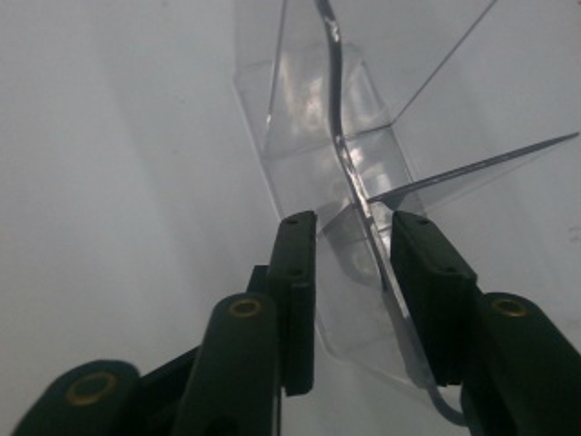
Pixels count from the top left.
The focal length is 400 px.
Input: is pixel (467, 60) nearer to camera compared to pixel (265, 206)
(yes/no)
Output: no
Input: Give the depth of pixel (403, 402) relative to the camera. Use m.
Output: about 0.153 meters
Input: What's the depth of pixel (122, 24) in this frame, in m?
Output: about 0.170 meters
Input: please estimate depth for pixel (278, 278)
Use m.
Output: about 0.073 meters
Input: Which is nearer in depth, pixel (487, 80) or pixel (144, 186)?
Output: pixel (144, 186)
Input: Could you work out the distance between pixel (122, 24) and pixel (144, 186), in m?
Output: about 0.072 meters
